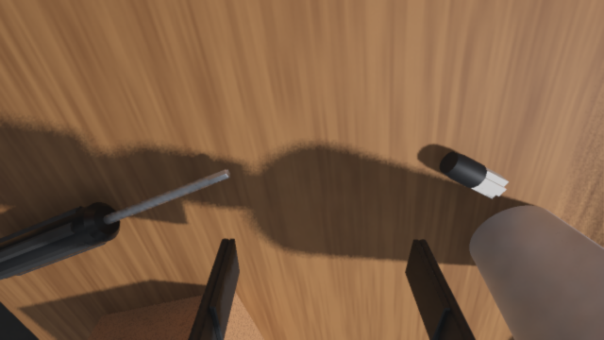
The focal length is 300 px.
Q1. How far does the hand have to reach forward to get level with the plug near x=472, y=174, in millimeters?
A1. 19mm

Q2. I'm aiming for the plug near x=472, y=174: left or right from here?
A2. right

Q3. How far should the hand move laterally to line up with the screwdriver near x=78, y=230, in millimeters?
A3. left by 122mm

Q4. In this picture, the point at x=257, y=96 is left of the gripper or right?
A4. left

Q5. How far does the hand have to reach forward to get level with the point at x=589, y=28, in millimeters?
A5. 32mm

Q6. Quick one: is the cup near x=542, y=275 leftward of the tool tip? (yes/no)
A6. no

